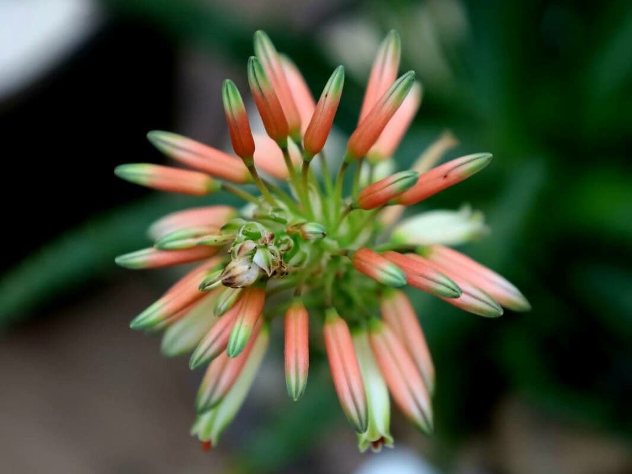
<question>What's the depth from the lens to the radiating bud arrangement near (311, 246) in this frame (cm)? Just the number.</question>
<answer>22.5</answer>
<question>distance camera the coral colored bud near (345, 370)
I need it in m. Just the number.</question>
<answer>0.216</answer>
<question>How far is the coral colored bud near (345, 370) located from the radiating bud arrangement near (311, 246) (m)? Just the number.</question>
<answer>0.029</answer>
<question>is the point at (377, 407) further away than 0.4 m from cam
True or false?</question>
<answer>false</answer>
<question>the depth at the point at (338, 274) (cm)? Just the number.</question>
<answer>23.4</answer>
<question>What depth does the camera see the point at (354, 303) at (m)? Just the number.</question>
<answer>0.237</answer>
